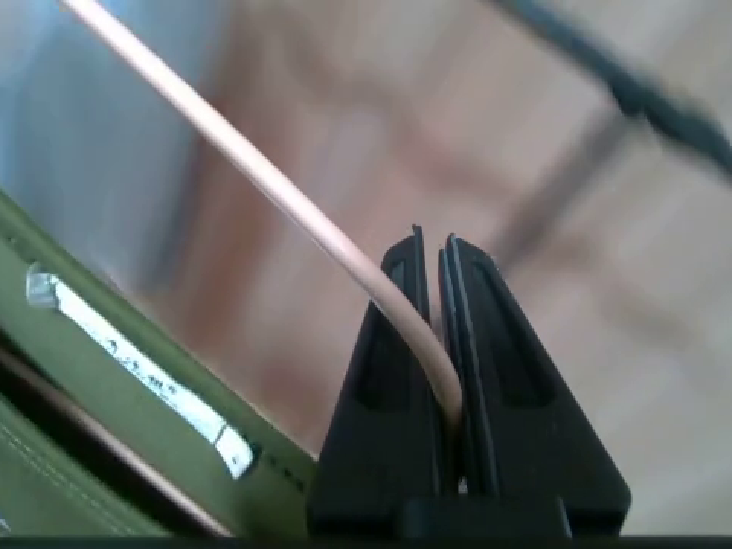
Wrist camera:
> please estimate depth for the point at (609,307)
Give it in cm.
71.7 cm
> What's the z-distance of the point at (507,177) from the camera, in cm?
64.1 cm
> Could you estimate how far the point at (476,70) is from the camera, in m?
0.578 m
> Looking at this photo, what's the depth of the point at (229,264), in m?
0.891 m
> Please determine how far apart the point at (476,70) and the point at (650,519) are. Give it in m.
0.914 m
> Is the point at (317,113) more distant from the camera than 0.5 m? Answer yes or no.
yes
